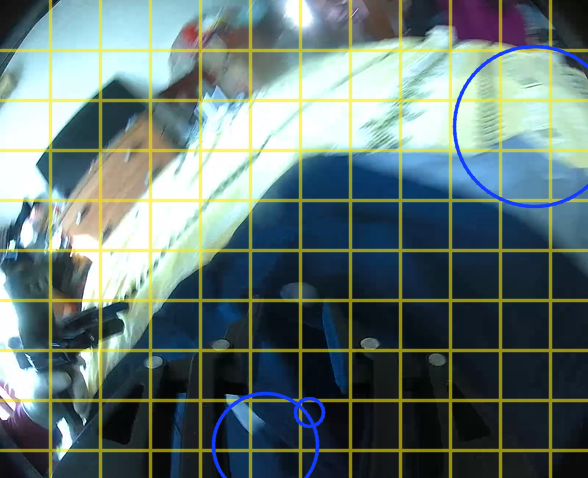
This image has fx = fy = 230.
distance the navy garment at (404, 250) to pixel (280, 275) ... 3.1 in.
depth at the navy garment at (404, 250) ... 4.5 in.
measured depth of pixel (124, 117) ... 34.2 in.
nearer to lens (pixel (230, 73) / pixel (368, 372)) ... Pixel (368, 372).
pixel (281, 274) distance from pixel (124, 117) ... 55.9 in.
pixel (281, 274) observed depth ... 5.7 in.
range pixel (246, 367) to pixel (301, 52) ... 76.2 in.
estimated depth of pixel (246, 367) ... 2.7 in.
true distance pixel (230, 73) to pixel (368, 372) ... 63.4 in.
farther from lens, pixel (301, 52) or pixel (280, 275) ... Pixel (301, 52).
